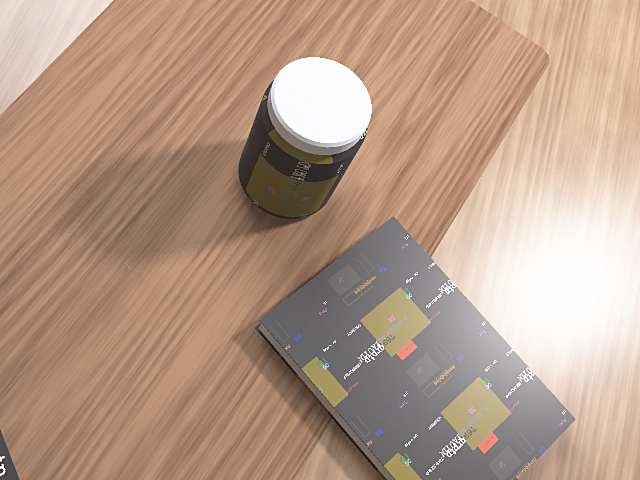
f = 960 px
* **nearer item, the point at (632, 197) vs the point at (237, 432):** the point at (237, 432)
* **nearer item, the jar @ (304, 137) vs the point at (406, 240):** the jar @ (304, 137)
* **viewer distance to the book @ (413, 367):** 27.0 inches
* **3D distance between the book @ (413, 367) and the point at (406, 240):** 3.9 inches
